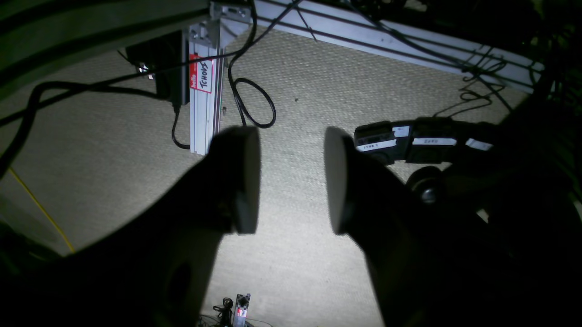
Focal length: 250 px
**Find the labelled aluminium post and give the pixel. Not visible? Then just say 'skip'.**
(204, 95)

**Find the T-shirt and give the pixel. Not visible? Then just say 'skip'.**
skip

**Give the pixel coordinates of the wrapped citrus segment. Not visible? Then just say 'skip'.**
skip

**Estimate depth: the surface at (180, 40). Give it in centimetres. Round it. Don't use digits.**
forty-nine centimetres

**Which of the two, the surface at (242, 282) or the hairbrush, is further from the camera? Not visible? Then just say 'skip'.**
skip

